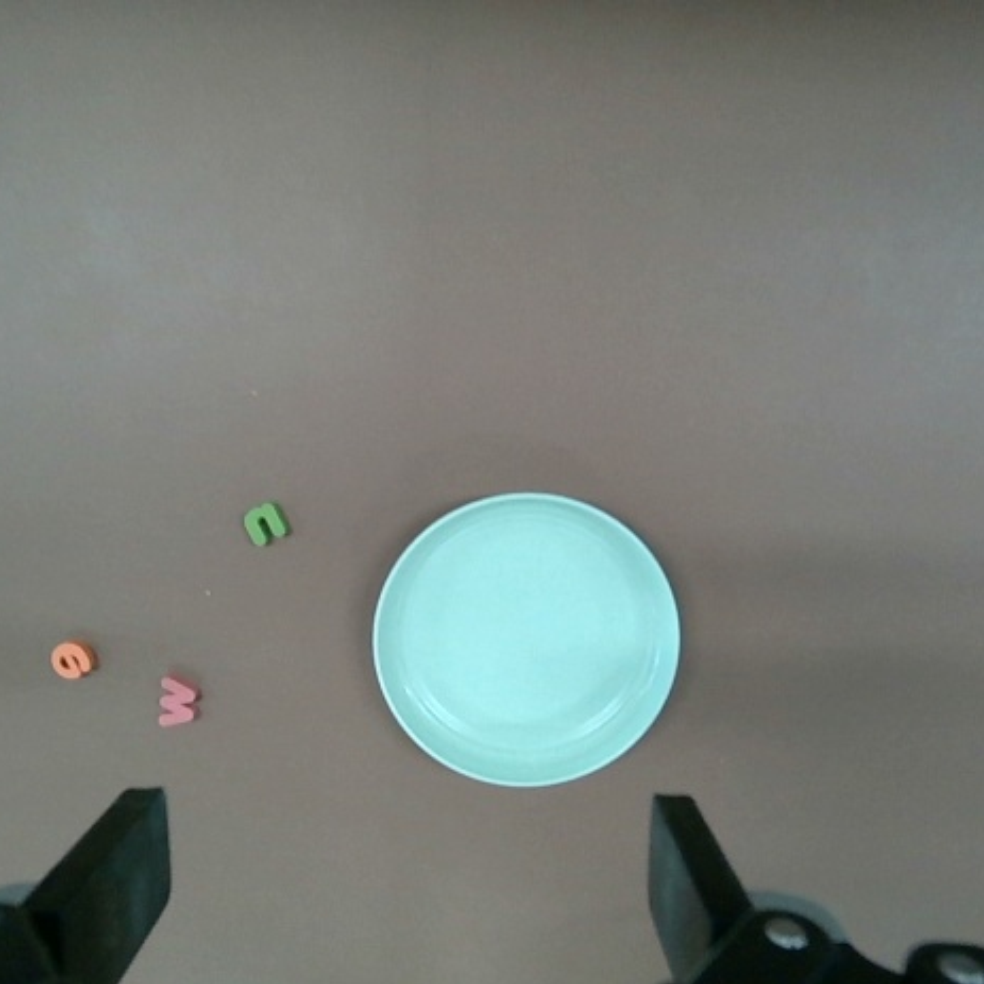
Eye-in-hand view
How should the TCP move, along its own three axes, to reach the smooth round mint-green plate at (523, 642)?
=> Right 50 mm, then down 72 mm, then forward 383 mm.
